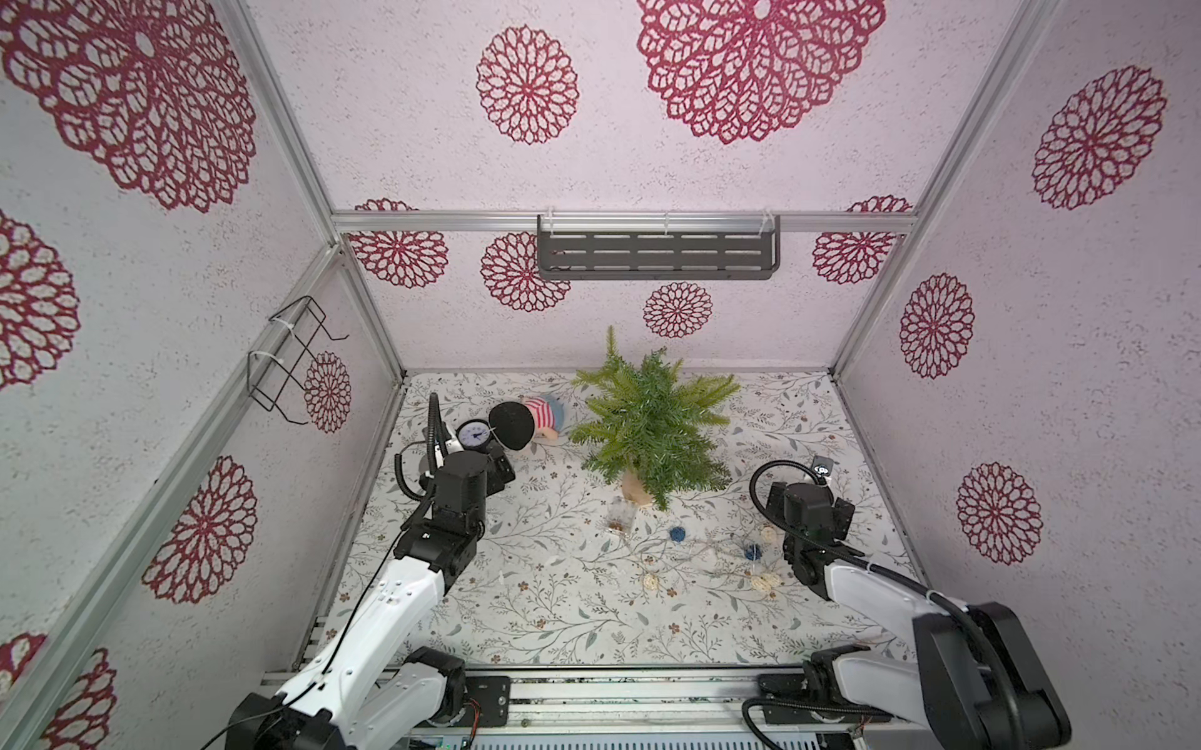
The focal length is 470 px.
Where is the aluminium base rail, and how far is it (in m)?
(563, 708), 0.759 m
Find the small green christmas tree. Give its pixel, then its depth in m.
(653, 424), 0.758 m
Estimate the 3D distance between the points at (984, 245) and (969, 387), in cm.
24.9
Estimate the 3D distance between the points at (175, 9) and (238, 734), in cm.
87.6
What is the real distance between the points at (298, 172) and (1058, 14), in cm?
124.1
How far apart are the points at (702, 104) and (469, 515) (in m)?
0.777
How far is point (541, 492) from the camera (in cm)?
101.3
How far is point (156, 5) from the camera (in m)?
0.592
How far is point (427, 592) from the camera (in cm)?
53.3
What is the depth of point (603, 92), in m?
0.788
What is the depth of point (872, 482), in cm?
102.6
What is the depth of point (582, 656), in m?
0.799
